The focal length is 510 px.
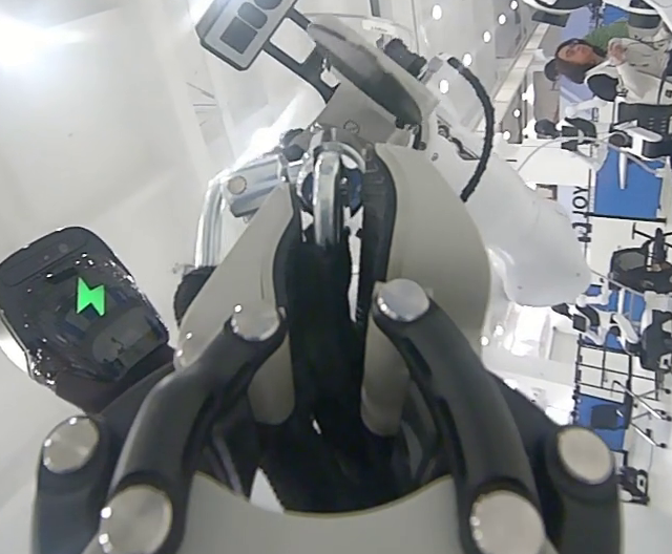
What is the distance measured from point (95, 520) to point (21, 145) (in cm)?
376.2

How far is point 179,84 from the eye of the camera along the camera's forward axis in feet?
12.672

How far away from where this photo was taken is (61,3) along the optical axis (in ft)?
9.851

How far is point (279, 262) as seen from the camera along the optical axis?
0.101m

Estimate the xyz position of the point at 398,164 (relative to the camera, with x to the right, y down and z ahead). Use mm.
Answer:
(14, -24, 103)

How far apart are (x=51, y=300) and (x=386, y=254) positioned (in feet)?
2.166

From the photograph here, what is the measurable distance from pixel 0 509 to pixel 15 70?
3116 mm

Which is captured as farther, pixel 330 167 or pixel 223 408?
pixel 330 167

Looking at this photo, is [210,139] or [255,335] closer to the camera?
[255,335]

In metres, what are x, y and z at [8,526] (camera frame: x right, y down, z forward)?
(-2.366, 1.832, 3.708)

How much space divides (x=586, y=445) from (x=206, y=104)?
4473 millimetres

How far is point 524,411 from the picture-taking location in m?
0.086

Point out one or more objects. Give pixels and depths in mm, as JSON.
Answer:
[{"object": "shackle", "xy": [327, 179], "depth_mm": 111}]

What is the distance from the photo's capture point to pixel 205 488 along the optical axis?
7.0 centimetres

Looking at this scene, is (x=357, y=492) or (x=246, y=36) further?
(x=246, y=36)

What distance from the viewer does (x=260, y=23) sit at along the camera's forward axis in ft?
0.862

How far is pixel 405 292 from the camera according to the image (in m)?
0.090

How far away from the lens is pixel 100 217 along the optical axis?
3.681 m
